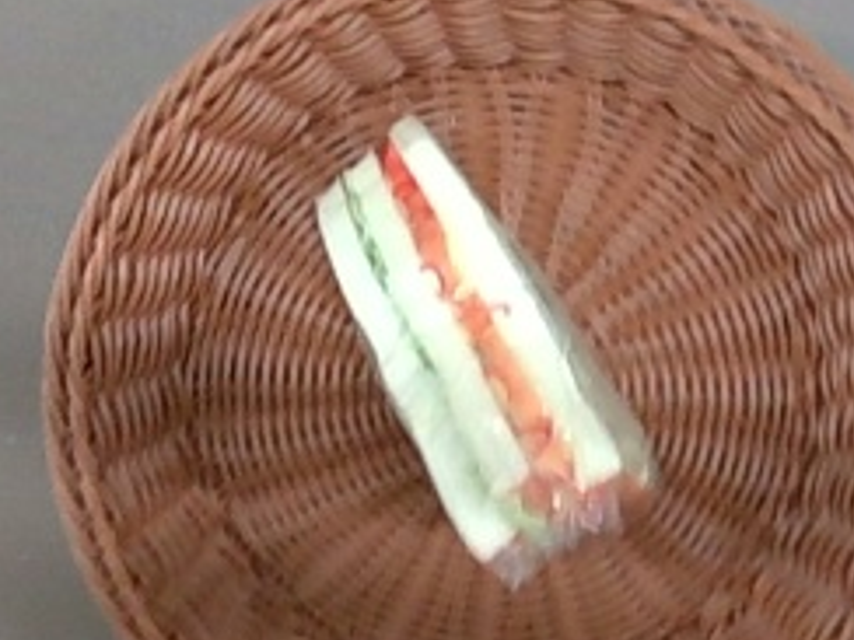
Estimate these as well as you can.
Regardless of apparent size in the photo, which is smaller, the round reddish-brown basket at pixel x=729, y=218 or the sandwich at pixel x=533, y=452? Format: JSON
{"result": "sandwich"}
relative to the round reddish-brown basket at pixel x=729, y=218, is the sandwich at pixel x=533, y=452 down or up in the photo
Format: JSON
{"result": "down"}
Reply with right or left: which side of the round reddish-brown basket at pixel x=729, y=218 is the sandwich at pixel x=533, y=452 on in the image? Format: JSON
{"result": "left"}
